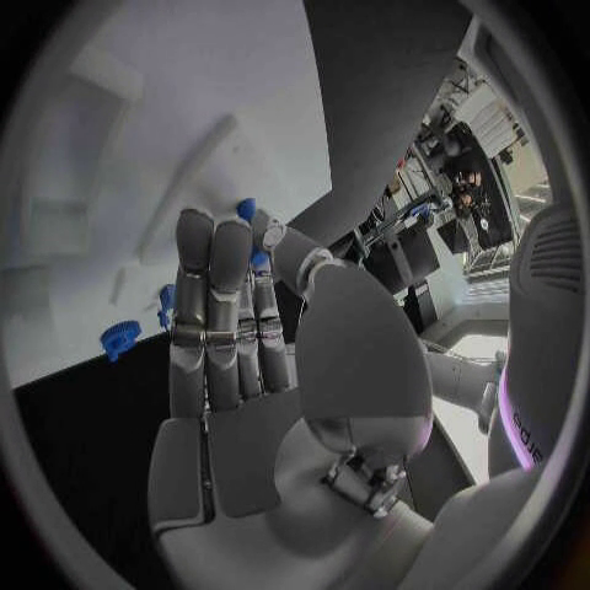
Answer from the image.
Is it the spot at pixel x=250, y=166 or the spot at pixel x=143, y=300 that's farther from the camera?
spot at pixel x=143, y=300
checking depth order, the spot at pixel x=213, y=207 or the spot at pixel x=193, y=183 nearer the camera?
spot at pixel x=193, y=183
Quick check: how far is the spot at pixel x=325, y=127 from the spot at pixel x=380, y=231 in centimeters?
110
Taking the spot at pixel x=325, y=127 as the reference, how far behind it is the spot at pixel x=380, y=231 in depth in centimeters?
90
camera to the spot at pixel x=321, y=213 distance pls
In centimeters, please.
27
